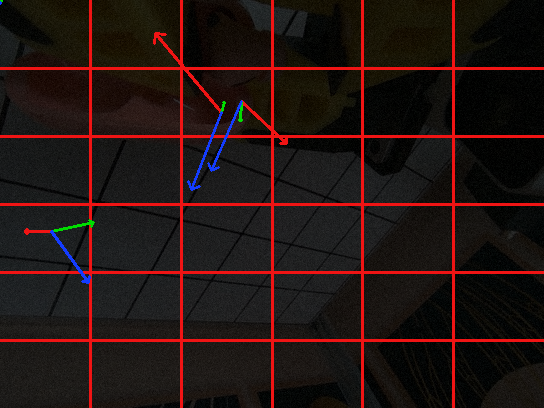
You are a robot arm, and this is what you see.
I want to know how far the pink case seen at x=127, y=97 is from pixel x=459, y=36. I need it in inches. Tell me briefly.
Close to 3 inches.
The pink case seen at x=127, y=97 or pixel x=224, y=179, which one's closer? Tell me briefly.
The pink case seen at x=127, y=97.
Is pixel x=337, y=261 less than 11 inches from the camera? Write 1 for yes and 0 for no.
0
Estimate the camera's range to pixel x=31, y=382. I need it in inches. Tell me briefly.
16 inches from the camera.
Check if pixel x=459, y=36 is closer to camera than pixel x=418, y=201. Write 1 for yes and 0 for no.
1
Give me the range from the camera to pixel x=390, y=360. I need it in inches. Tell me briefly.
About 26 inches.
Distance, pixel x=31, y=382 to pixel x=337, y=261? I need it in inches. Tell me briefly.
20 inches
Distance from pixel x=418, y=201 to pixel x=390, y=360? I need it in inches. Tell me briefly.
About 13 inches apart.
